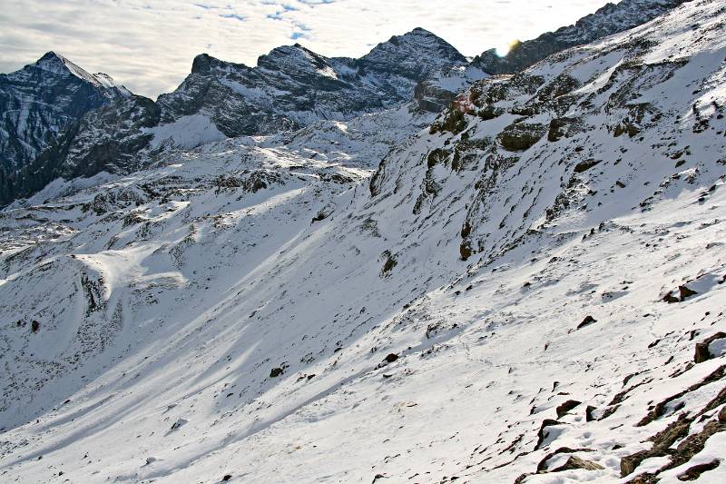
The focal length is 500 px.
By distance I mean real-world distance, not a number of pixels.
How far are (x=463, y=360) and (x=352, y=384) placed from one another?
4764 millimetres

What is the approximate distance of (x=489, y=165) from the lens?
37.6m

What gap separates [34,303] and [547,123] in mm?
54322

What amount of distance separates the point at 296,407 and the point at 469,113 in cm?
3761

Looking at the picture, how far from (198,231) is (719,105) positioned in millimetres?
54840

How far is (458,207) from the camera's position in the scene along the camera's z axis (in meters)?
37.6

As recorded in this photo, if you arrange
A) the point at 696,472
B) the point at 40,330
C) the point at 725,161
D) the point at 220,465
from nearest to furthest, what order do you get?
the point at 696,472 < the point at 220,465 < the point at 725,161 < the point at 40,330

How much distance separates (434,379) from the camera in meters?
16.7

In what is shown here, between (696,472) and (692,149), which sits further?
(692,149)

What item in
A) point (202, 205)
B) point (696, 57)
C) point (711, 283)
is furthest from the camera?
point (202, 205)

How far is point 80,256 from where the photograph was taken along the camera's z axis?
58.3m

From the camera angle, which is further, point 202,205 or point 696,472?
point 202,205

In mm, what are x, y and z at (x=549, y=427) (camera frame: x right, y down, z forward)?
(3339, 3315, 9031)

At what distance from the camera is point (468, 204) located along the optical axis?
36.4m

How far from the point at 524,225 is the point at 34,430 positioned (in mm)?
35864

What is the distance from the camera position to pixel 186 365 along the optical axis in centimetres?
3703

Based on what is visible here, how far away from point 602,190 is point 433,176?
860 inches

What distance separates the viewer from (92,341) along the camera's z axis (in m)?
47.7

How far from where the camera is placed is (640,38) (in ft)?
145

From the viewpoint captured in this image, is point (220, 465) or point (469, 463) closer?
point (469, 463)

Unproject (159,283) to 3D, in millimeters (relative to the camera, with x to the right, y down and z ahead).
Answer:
(-22063, 4521, 54625)

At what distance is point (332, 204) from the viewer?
63812 mm

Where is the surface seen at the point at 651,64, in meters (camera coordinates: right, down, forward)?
(18.55, -11.45, 32.47)
